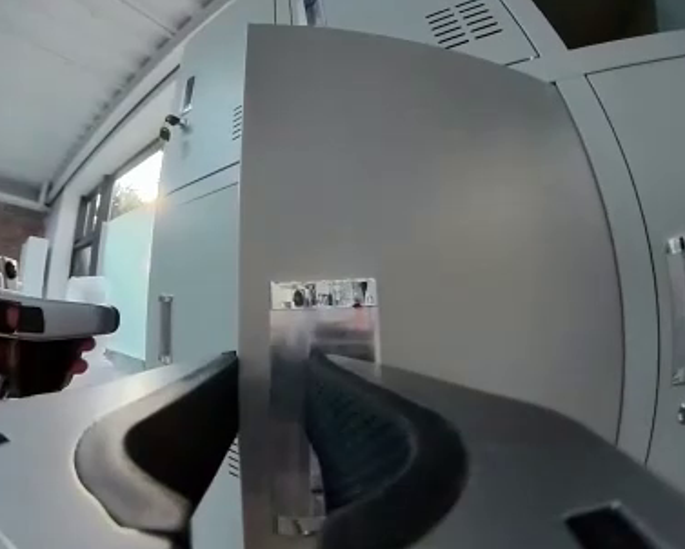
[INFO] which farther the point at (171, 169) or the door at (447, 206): The point at (171, 169)
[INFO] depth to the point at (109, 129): 165.0cm
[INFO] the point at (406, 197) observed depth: 12.0cm
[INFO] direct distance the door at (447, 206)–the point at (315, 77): 8.9cm
